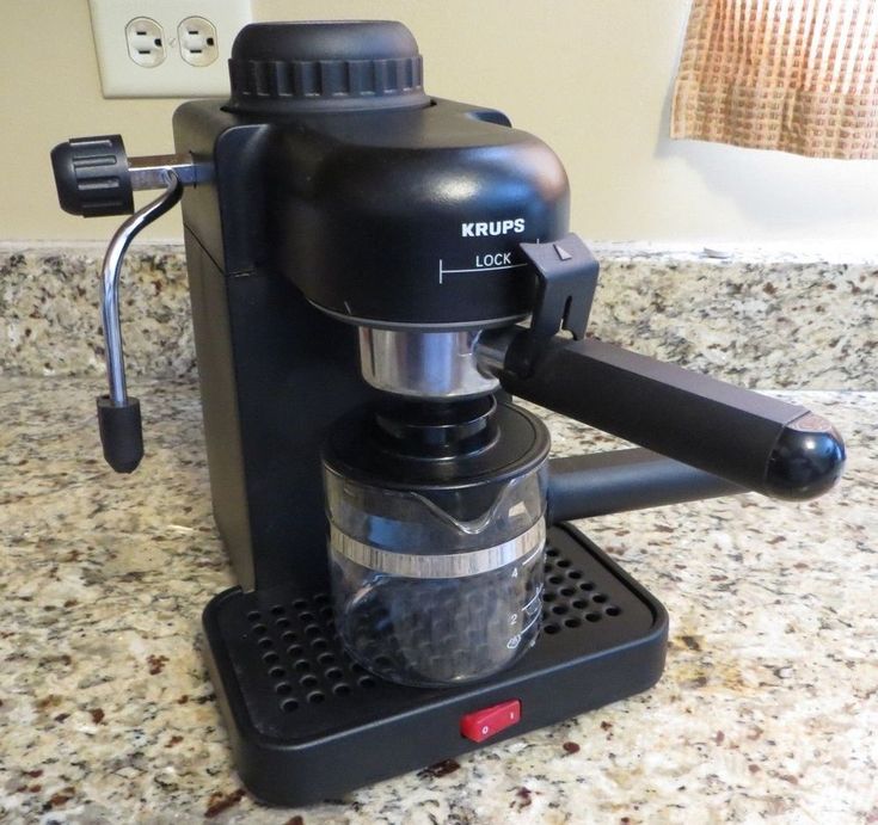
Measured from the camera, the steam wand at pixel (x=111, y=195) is 60.2cm away.
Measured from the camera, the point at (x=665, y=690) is 64.2cm away.
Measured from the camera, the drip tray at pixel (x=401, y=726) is 58.7cm away.
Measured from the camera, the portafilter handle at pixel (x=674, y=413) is 48.5cm away.
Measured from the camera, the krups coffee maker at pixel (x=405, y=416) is 59.7cm away.
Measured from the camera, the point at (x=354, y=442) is 60.7cm away.
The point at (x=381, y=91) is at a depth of 59.6cm.
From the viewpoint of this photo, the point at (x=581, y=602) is 66.3cm away.
